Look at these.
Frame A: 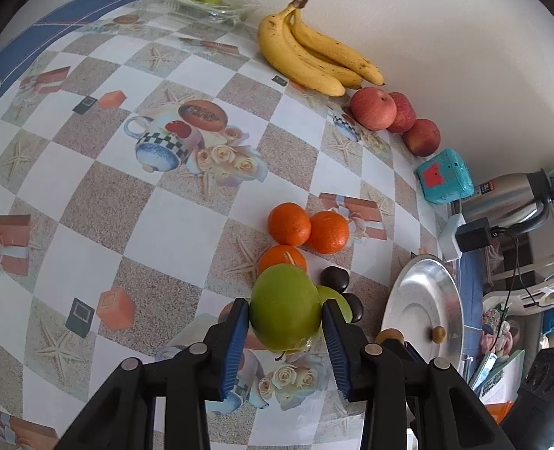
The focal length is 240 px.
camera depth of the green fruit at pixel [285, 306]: 4 in
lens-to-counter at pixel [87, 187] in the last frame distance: 6 in
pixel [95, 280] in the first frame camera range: 5 in
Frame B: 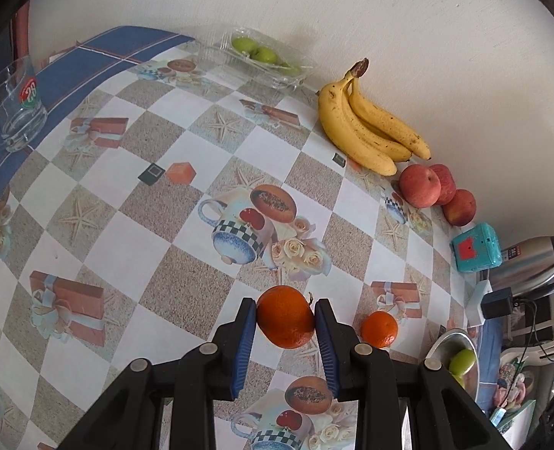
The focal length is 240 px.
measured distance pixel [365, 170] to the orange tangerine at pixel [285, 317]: 12 in
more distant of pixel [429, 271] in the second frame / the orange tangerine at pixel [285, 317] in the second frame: pixel [429, 271] in the second frame
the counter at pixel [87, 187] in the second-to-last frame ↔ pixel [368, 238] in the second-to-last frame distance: 11 in
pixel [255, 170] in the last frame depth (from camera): 10 in
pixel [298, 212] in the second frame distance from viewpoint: 10 in
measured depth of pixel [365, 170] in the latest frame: 13 in
